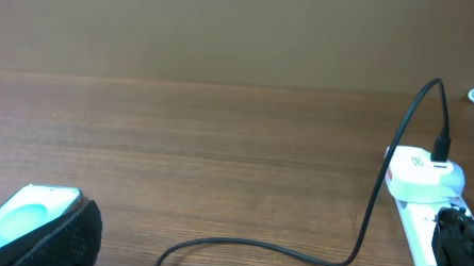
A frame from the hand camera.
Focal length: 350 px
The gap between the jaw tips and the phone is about 0.35 m.
